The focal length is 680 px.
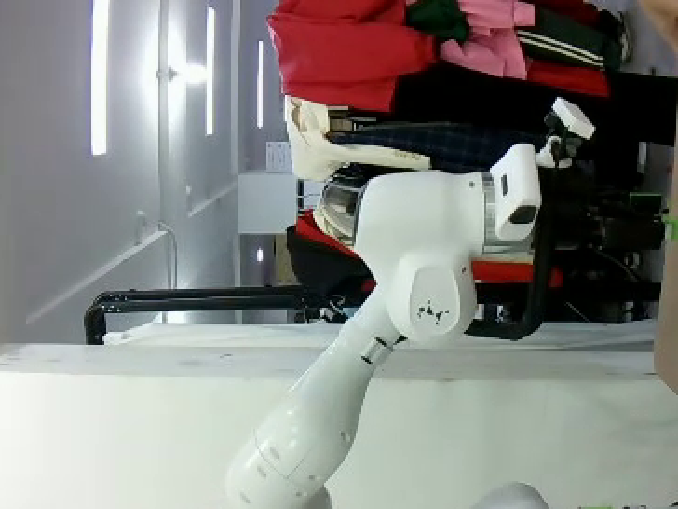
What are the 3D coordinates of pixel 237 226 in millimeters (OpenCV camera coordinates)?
(-946, -269, 6261)

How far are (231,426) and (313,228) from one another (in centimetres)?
65.4

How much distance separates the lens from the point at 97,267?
3175mm

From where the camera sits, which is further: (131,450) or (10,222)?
(10,222)

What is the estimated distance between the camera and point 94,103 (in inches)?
121.53

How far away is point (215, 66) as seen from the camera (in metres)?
5.456

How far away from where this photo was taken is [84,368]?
184.0 centimetres

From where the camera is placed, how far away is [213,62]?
5366mm

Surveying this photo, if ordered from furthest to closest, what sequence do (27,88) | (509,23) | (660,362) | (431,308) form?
(27,88) → (509,23) → (660,362) → (431,308)

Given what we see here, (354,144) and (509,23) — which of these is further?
(354,144)

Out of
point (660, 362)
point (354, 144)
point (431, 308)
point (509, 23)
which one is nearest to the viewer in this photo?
point (431, 308)

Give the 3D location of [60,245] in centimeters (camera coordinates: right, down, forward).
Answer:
(-119.9, -6.3, 275.3)

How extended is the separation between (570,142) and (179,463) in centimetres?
155.8

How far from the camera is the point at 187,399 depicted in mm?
1812

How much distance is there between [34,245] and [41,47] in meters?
0.810

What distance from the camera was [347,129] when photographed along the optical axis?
1874mm

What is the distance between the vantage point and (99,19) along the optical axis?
3.129 m

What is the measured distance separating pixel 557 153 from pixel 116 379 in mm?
1512

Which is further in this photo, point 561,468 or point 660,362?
point 561,468

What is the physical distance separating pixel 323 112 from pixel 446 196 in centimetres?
131.3

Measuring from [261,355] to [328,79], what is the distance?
0.817m

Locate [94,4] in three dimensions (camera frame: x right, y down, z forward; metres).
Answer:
(-1.203, -1.241, 3.031)

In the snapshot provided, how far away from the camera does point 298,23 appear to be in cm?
181.1
